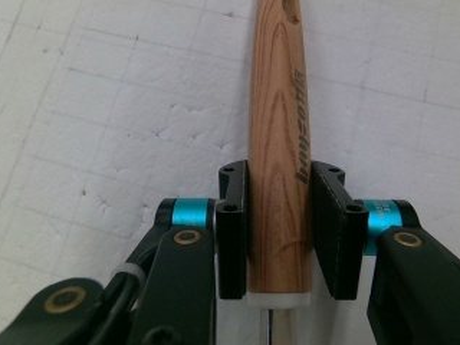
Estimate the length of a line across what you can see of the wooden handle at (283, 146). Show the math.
Physical size ≈ 1.6 cm
Edges: (249, 146), (308, 146)
Size in pixels = 308 - 249 = 59 px
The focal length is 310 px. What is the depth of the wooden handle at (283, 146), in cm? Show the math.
Depth = focal length × physical size / size in pixels = 310 × 1.6 / 59 = 8.4 cm
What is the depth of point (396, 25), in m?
0.13
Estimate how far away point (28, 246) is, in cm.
11.7
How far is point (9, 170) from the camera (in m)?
0.12
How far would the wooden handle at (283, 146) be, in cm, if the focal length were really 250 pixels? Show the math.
Depth = focal length × physical size / size in pixels = 250 × 1.6 / 59 = 6.8 cm
